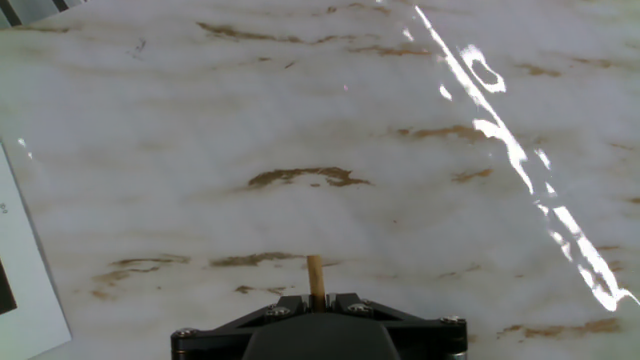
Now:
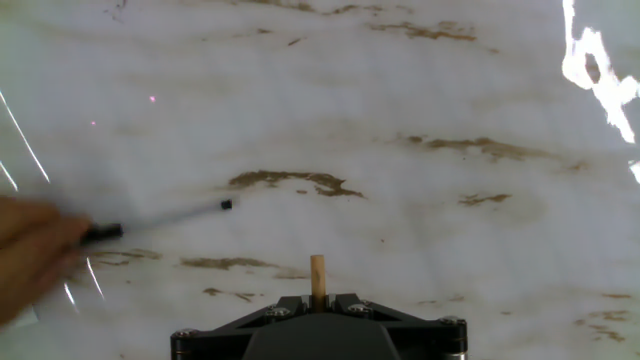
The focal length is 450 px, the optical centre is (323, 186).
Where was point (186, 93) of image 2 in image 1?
[203, 111]
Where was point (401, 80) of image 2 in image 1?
[381, 87]
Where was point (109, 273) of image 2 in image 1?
[139, 280]
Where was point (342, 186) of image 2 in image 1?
[350, 176]
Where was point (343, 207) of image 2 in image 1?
[353, 195]
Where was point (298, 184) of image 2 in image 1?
[311, 178]
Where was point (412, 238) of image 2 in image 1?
[420, 216]
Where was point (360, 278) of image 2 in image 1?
[381, 259]
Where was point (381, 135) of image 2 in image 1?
[374, 131]
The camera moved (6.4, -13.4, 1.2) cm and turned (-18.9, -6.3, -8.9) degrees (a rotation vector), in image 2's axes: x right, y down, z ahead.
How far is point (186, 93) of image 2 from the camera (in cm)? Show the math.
Match in image 1: (203, 111)
Lens distortion: small
Corrected for the turn = (203, 111) rotated by (18.9, 6.3, 8.9) degrees = (270, -69)
Shift in y = -69 - 93 = -162 px
Pixels from centre = -69 - 186 = -255 px
Depth = (focal length * move down - pixels from centre * move ahead) / shift = (450 * (-13.4) - (-255) * 1.2) / (-162) = (-6030 - (-306)) / (-162) = -5724 / (-162) = 35.3 cm
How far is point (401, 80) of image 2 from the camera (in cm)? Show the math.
Match in image 1: (381, 87)
Lens distortion: small
Corrected for the turn = (381, 87) rotated by (18.9, 6.3, 8.9) degrees = (475, -75)
Shift in y = -75 - 80 = -155 px
Pixels from centre = -75 - 186 = -261 px
Depth = (focal length * move down - pixels from centre * move ahead) / shift = (450 * (-13.4) - (-261) * 1.2) / (-155) = (-6030 - (-313.2)) / (-155) = -5716.8 / (-155) = 36.9 cm
